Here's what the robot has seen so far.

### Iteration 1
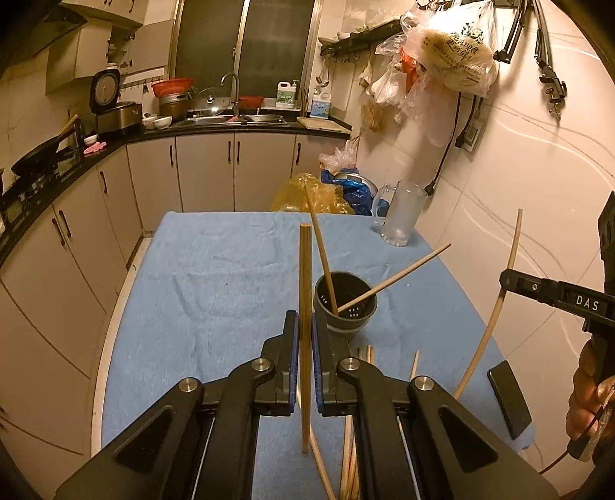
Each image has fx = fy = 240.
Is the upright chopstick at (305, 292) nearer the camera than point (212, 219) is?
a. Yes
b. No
a

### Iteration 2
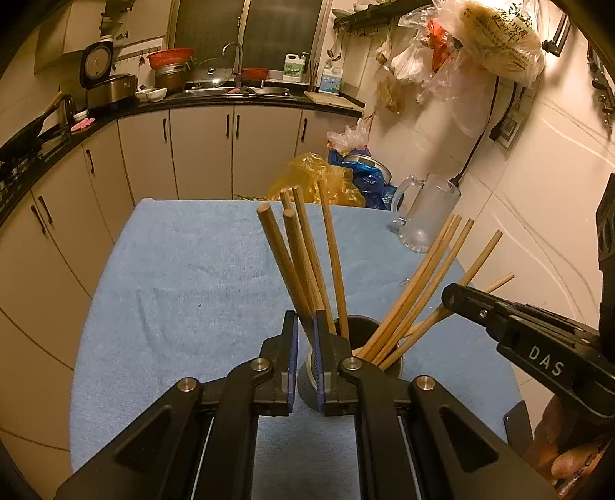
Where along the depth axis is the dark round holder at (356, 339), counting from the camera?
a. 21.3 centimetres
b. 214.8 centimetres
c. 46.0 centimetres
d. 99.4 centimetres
a
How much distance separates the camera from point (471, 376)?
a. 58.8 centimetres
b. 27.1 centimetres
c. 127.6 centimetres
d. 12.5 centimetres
b
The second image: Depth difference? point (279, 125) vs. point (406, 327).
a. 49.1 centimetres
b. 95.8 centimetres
b
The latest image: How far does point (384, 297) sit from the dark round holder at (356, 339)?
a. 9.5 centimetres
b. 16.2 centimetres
b

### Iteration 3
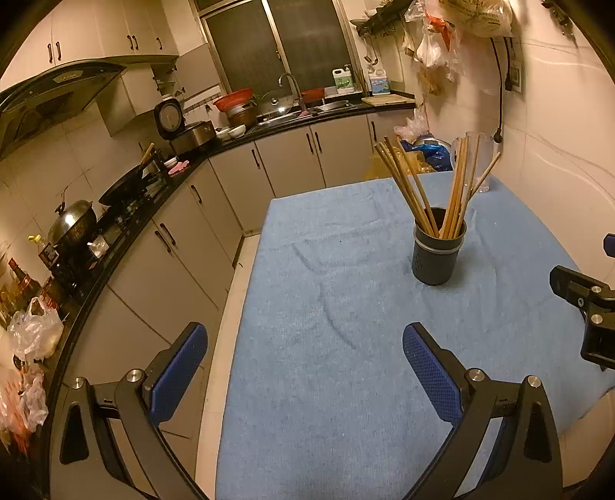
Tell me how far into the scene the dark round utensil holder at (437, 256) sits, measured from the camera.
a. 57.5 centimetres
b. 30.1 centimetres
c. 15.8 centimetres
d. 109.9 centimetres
b
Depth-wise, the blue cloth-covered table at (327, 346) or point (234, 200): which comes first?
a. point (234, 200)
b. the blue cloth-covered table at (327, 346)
b
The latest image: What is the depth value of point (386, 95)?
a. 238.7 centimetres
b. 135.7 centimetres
b
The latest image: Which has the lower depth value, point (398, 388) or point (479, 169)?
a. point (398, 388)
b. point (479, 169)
a
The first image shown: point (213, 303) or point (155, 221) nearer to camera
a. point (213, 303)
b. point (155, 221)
a
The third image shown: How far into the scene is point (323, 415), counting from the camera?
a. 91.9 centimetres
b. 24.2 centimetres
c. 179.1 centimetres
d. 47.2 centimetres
b
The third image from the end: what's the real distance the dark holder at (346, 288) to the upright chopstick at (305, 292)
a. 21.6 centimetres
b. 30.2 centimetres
a
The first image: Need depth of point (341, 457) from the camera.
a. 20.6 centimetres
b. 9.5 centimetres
a
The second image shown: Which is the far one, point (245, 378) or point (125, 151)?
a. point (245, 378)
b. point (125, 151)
b
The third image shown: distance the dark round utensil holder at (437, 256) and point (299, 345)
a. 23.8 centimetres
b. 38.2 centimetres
a
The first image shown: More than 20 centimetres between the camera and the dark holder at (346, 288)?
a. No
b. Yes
b
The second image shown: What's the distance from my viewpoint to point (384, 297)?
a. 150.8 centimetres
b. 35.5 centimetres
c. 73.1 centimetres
b
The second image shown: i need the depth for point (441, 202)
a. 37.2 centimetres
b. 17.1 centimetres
a
